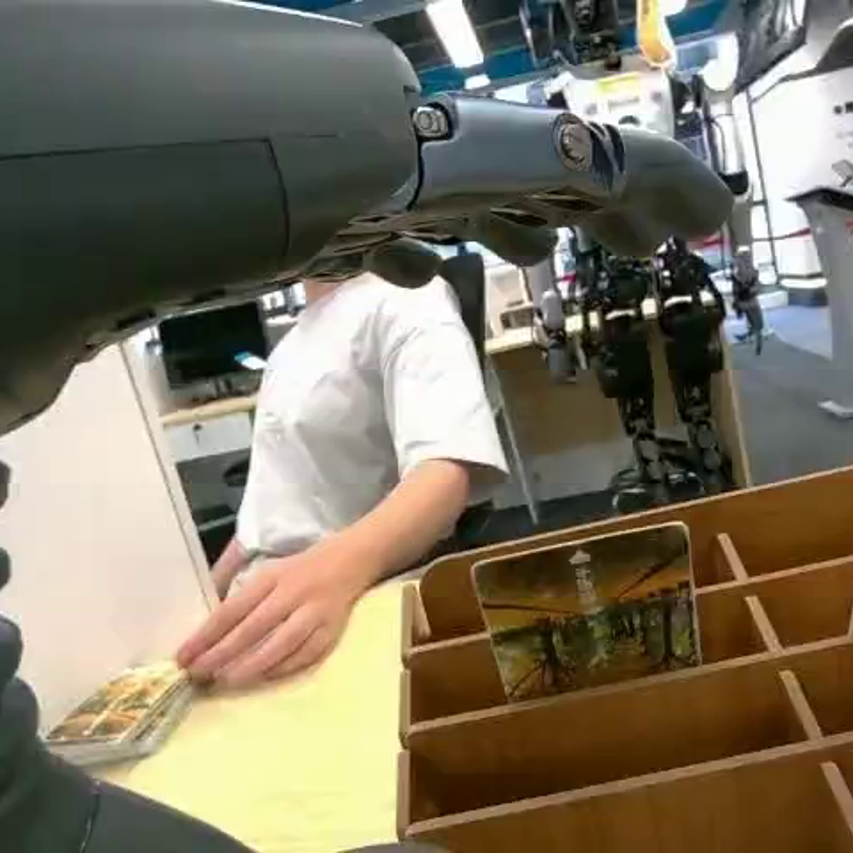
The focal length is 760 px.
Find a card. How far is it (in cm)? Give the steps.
Pixel: (589, 603)
Edge pixels: (489, 633), (693, 592)
Apparent size = √((693 − 489)² + (633 − 592)²) = 208 px
True size ≈ 5.4 cm
Distance from the camera = focal length × true size / apparent size = 760 × 5.4 / 208 = 19.7 cm
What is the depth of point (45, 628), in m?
0.439
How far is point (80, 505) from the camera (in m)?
0.481
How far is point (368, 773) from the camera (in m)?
0.368
